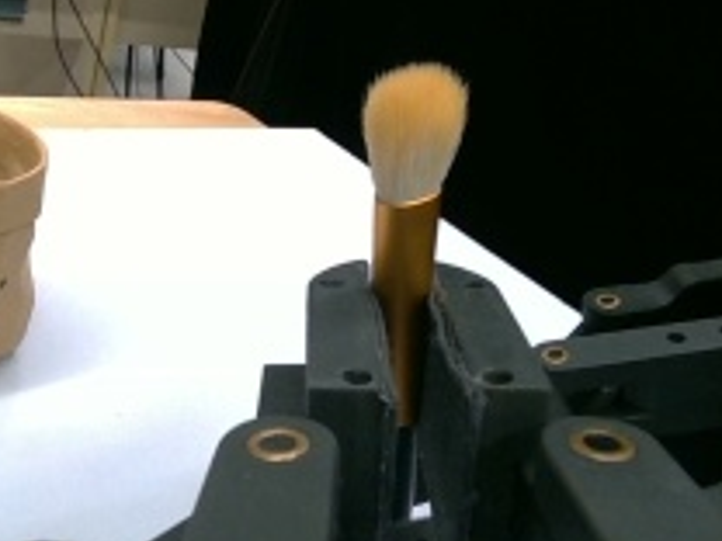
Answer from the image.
Of the two, the makeup brush seen at <404, 199> and pixel <275, 504>, the farther is the makeup brush seen at <404, 199>.
Straight-line distance, the makeup brush seen at <404, 199> to pixel <43, 178>: 7 inches.
Depth comparison of pixel <477, 39> and pixel <43, 178>: the farther is pixel <477, 39>.
Looking at pixel <150, 272> and pixel <487, 39>, the camera sits closer to pixel <150, 272>.
The distance between the lens and pixel <473, 487> is 3 inches.
Pixel <643, 303> lies at roughly 7 inches from the camera.
